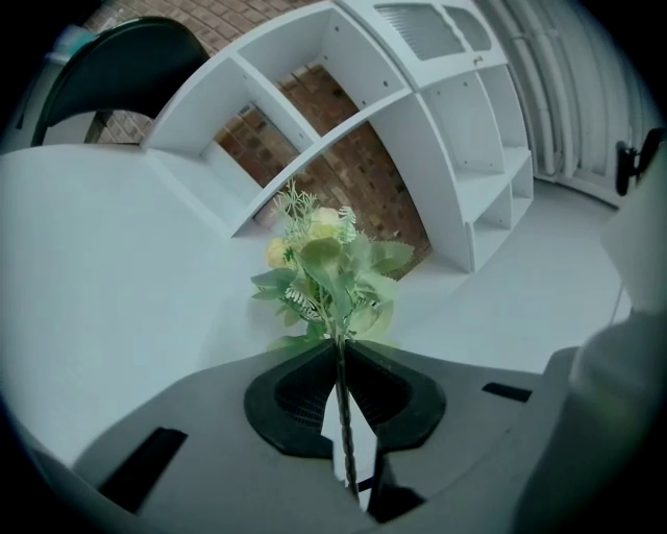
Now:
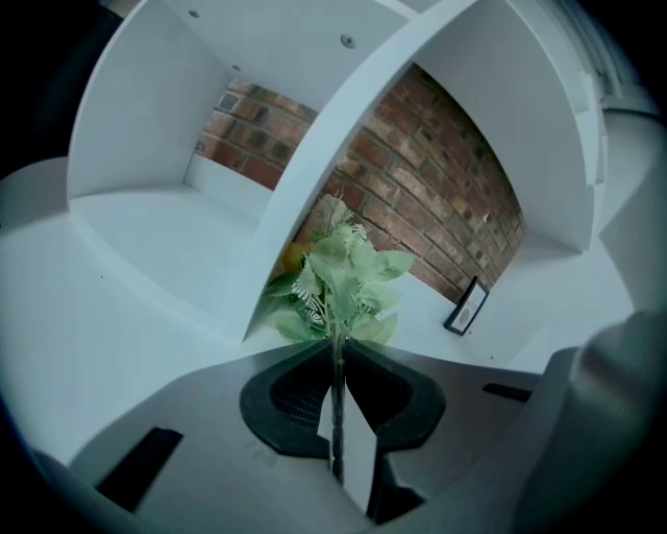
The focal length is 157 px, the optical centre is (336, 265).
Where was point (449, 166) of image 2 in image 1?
[372, 192]
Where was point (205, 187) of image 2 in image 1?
[214, 163]
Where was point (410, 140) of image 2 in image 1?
[348, 170]
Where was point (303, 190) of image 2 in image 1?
[266, 193]
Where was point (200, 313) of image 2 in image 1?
[218, 222]
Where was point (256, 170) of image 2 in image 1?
[247, 162]
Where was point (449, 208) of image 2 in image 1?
[366, 219]
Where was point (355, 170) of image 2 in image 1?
[308, 180]
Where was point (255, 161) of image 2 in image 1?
[248, 155]
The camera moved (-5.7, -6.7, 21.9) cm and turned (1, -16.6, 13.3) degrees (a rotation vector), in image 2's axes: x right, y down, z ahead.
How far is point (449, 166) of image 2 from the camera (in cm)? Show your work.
Same point in image 1: (372, 192)
Lens distortion: too large to triangulate
Estimated depth: about 32.2 cm
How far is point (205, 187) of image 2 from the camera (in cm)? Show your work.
Same point in image 1: (214, 163)
Lens distortion: too large to triangulate
Estimated depth: about 22.2 cm
